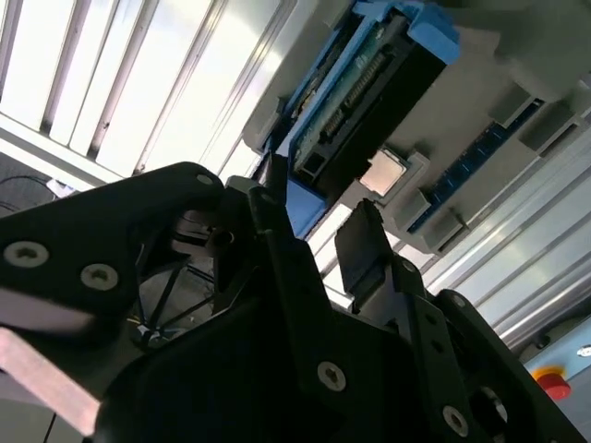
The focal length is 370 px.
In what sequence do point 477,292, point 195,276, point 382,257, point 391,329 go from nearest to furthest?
point 391,329, point 382,257, point 477,292, point 195,276

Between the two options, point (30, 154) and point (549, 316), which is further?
point (549, 316)

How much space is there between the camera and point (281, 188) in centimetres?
12.6

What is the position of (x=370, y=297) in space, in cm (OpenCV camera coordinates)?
(2.5, 2.6, 12.0)

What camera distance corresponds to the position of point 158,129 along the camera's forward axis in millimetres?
299

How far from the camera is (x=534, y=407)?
85 mm

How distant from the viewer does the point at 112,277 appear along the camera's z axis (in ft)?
0.216

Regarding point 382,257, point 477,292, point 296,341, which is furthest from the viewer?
point 477,292

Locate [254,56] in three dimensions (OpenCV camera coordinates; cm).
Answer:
(-2.9, -12.0, 26.8)

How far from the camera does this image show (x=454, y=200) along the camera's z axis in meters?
0.312

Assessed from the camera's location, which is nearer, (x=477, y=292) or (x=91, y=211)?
(x=91, y=211)

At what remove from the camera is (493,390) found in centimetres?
9.3

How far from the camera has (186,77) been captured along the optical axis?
0.907 ft

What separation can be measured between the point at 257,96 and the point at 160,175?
0.665ft

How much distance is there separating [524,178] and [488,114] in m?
0.078

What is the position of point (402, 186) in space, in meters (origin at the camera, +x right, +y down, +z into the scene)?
(0.089, -0.027, 0.299)

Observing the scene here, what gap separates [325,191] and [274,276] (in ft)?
0.235

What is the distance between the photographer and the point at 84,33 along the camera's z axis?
0.262 m

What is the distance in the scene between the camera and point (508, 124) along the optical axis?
0.841 feet

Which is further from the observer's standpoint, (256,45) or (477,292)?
(477,292)

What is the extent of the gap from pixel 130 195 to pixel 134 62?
0.757 feet

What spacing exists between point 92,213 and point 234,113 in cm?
22.9

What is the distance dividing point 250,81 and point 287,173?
162mm
